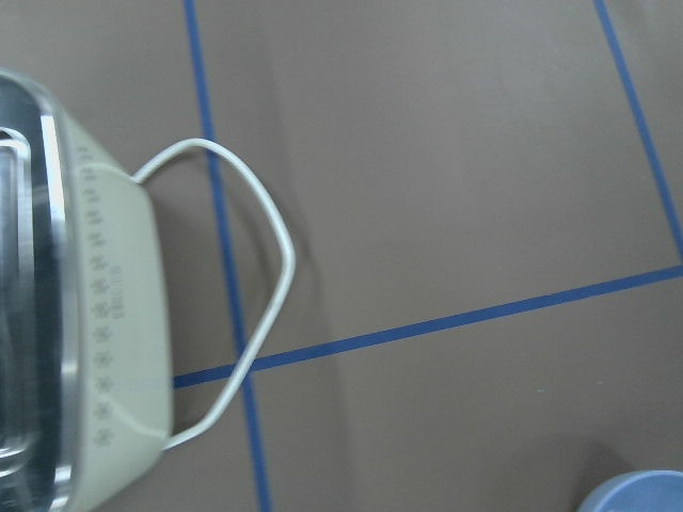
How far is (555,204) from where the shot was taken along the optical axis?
1.467ft

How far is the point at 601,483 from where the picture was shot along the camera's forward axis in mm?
405

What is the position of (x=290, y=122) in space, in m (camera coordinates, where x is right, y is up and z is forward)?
(-0.046, 0.123, 0.448)

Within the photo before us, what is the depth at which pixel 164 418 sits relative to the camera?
1.180ft

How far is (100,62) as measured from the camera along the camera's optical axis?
1.464 ft

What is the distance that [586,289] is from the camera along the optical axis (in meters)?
0.435

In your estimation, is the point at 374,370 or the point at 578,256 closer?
the point at 374,370

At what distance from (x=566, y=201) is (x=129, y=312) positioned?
0.373 m

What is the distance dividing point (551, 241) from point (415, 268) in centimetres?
12.5

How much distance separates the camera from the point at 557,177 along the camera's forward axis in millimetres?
452

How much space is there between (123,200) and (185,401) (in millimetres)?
168

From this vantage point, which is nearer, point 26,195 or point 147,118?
point 26,195

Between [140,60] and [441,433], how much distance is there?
420 mm

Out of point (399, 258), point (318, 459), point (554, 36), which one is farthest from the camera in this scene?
point (554, 36)

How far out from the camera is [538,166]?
0.453 meters

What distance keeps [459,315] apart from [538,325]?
0.069 m

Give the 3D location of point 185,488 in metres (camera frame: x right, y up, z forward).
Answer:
(-0.122, -0.180, 0.386)

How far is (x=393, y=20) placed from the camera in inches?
18.56

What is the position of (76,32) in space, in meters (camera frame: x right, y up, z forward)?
(-0.242, 0.206, 0.451)

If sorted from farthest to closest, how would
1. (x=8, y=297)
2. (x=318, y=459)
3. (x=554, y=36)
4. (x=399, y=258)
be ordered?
1. (x=554, y=36)
2. (x=399, y=258)
3. (x=318, y=459)
4. (x=8, y=297)

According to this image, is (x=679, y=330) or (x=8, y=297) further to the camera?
(x=679, y=330)

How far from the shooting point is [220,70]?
1.483 ft

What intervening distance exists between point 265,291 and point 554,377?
255 millimetres
